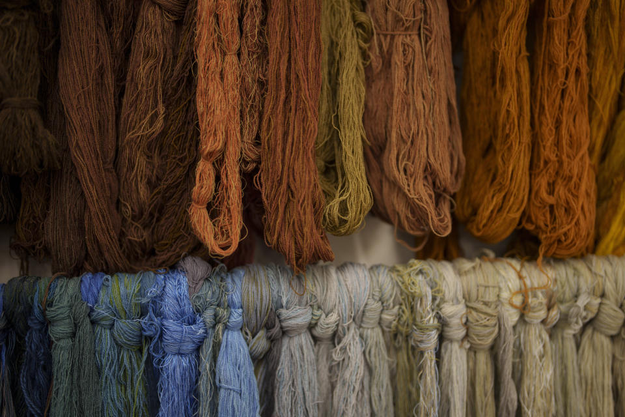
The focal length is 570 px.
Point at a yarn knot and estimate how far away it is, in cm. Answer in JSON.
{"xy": [481, 325], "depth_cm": 73.1}
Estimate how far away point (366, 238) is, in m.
0.836
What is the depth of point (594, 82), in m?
0.751
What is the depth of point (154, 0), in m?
0.663
